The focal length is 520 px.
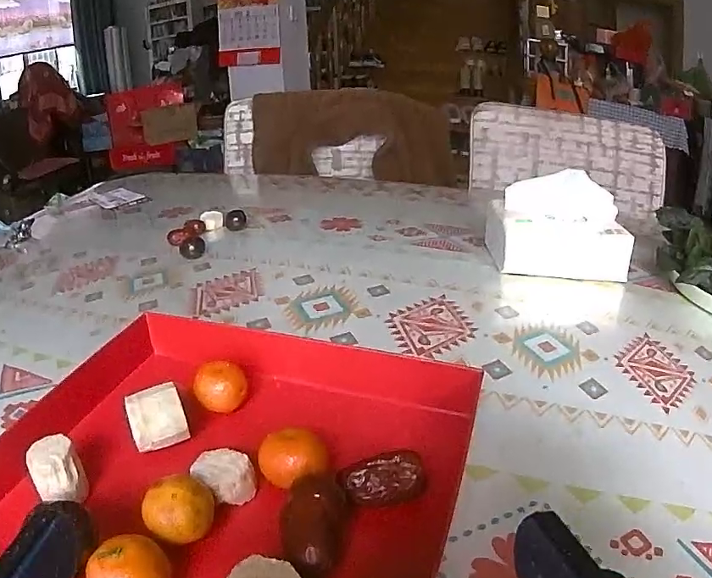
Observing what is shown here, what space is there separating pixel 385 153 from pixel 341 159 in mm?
88

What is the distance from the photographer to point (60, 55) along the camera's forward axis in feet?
16.904

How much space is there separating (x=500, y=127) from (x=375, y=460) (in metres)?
0.858

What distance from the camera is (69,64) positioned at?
534.0cm

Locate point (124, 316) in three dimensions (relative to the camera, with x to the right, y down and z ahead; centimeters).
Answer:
(-19.9, 2.0, 41.9)

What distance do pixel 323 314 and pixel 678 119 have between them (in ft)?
9.357

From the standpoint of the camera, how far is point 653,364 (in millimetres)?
355

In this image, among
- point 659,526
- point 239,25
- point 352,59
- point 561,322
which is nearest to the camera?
point 659,526

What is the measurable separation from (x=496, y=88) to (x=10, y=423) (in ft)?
11.675

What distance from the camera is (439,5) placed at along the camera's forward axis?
3784 mm

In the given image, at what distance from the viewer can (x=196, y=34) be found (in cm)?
268.0

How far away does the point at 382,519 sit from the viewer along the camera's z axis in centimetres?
22.9

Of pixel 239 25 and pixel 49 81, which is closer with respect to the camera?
pixel 239 25

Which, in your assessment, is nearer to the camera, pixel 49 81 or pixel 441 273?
pixel 441 273

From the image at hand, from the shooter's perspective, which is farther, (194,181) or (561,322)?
(194,181)

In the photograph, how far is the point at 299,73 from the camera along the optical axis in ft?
8.883

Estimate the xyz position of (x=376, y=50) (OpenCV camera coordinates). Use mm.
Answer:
(202, -1887, 3816)

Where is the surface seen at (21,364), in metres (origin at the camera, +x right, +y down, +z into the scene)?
(-0.264, 0.053, 0.349)

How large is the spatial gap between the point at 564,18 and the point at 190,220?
301.2cm

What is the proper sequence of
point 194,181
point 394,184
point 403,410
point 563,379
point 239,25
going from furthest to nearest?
point 239,25
point 194,181
point 394,184
point 563,379
point 403,410

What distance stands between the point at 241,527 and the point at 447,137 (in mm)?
917

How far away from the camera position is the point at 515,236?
47.1cm

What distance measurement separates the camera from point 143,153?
2.670 meters
